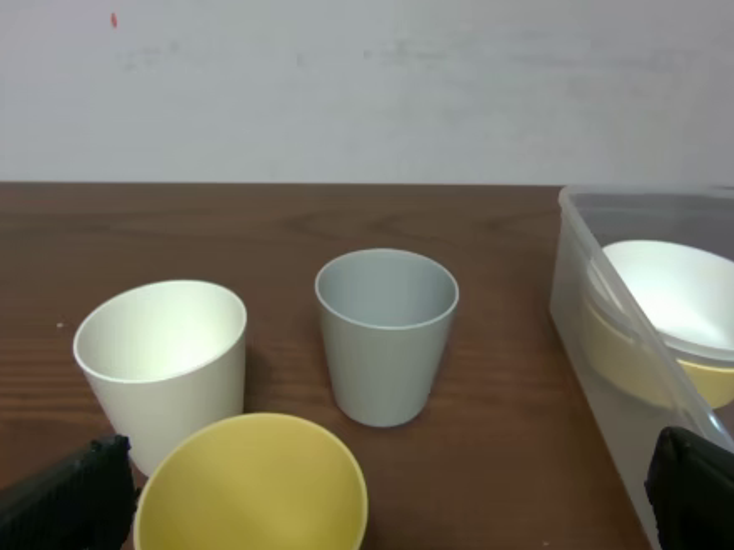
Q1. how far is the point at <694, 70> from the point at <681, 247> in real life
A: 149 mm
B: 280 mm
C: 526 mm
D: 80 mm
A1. B

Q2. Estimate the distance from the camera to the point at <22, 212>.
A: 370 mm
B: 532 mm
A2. B

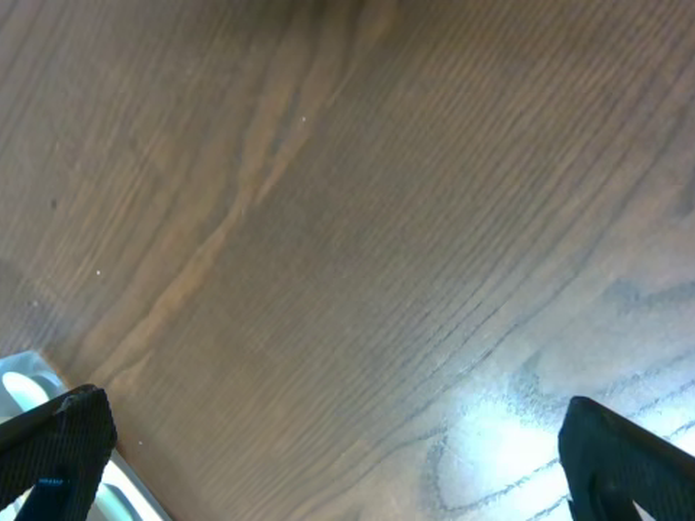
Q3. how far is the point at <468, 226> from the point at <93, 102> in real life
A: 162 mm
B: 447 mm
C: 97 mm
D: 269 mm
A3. D

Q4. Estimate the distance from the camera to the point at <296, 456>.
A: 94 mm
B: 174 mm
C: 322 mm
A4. C

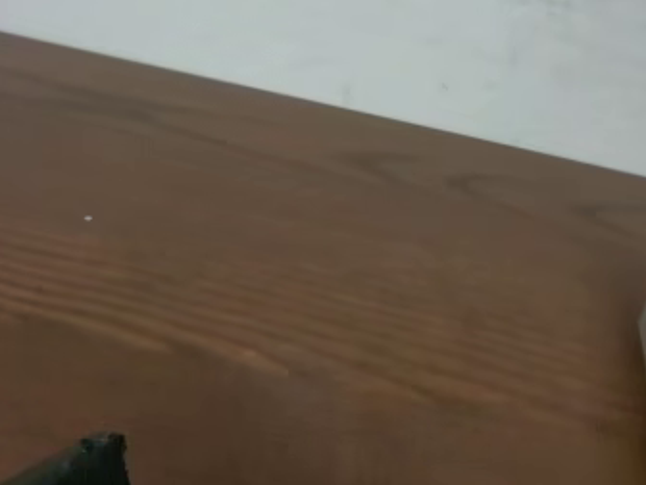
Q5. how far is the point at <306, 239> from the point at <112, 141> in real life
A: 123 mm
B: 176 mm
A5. B

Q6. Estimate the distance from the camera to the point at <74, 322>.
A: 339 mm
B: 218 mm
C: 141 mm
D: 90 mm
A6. A

